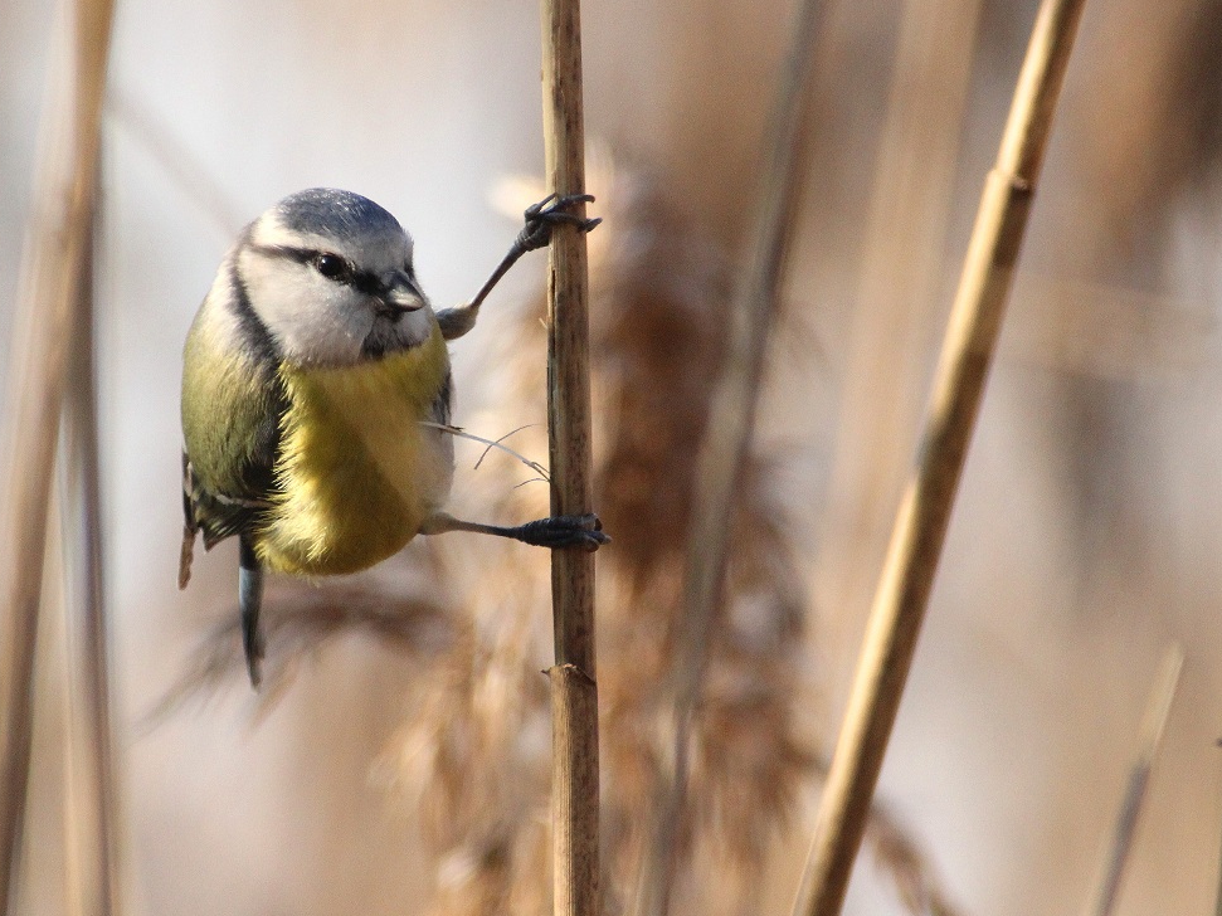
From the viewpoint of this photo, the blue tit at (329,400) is 13.5 inches away.
